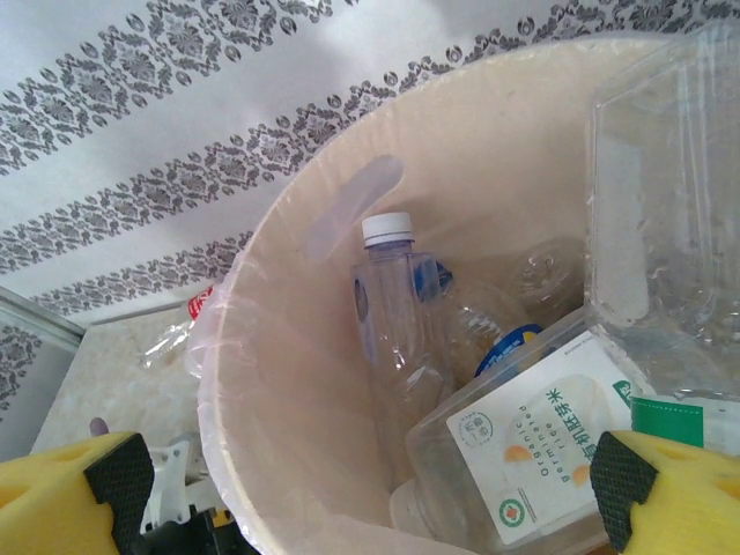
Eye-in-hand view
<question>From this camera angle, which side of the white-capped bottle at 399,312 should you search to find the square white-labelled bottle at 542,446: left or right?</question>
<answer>Right.</answer>
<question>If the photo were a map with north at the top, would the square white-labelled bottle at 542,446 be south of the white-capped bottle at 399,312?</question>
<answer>Yes.</answer>
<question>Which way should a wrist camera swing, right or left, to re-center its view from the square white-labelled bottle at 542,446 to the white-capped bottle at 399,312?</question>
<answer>Left.</answer>
